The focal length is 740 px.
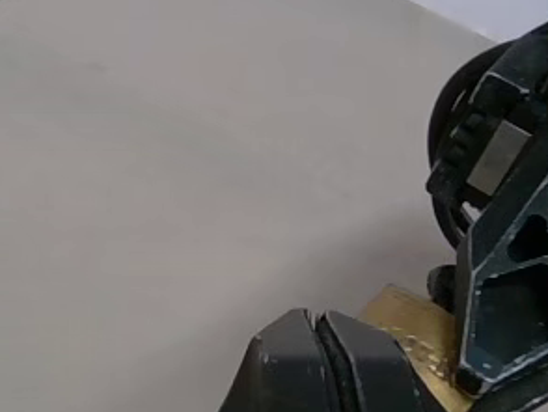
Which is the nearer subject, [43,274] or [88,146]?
[43,274]

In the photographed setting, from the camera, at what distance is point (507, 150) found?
0.140 metres

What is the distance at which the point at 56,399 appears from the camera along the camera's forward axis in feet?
0.749

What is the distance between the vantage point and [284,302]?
310 millimetres

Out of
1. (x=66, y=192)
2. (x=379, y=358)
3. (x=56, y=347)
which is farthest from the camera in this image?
(x=66, y=192)

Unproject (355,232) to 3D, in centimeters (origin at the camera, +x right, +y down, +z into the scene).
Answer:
(4.0, 1.4, 37.0)

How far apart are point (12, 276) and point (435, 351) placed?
7.78 inches

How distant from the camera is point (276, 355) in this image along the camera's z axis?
76 mm

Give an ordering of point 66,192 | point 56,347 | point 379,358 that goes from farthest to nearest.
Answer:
point 66,192 → point 56,347 → point 379,358

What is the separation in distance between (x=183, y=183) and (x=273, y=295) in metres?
0.074

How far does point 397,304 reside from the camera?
11.0cm

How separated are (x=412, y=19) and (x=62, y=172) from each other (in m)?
0.430

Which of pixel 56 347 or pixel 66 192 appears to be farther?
pixel 66 192

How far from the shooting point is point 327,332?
8.3cm

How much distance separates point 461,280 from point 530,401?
0.068ft

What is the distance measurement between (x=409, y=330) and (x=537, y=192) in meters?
0.037

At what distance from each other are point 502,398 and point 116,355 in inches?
6.87

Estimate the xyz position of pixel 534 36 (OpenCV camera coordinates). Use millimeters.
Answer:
(52, -34, 155)

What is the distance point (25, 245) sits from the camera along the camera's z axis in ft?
0.910

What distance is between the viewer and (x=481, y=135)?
0.144m

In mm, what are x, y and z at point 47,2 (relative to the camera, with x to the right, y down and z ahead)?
(-131, -117, 437)

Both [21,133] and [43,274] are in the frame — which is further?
[21,133]

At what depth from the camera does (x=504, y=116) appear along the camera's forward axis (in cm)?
14.1
